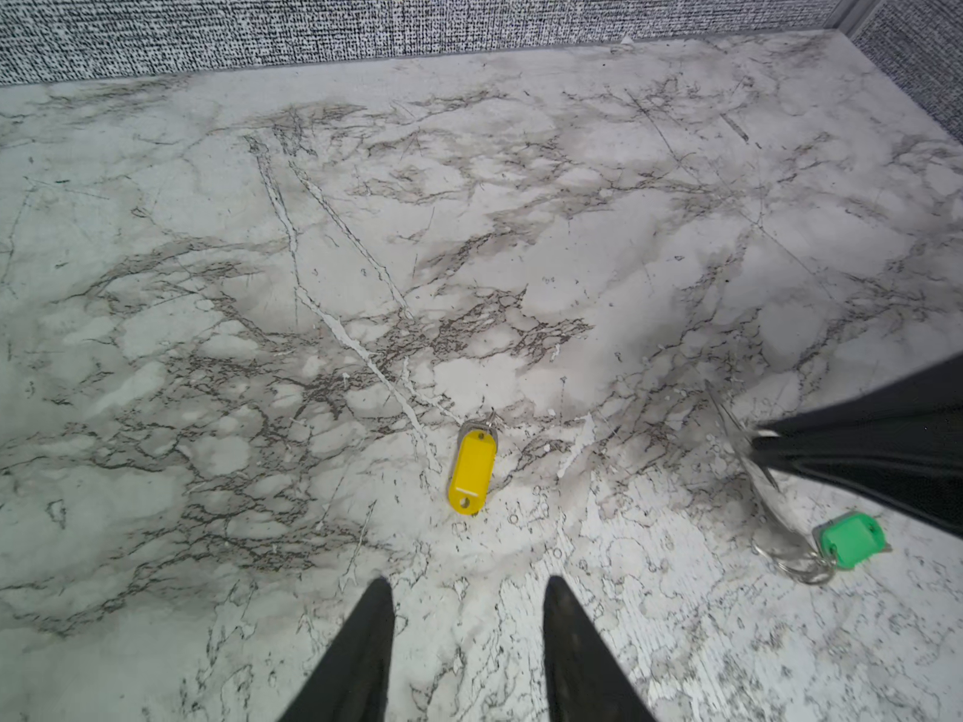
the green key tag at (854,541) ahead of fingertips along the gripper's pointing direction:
11.9 cm.
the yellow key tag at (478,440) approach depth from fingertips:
14.7 cm.
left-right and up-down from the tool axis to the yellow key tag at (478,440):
Right by 1.1 cm / down by 6.4 cm.
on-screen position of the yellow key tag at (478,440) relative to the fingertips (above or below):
Above.
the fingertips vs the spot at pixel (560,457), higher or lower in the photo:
Lower.
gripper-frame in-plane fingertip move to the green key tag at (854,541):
Right by 24.7 cm / down by 11.8 cm.
